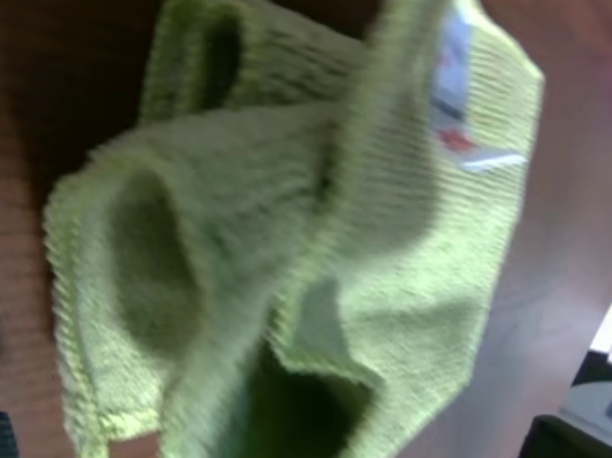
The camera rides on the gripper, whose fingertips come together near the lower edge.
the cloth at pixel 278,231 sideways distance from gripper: 3 millimeters to the right
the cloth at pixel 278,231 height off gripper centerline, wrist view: 41 millimeters up
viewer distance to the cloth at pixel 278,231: 79 millimeters
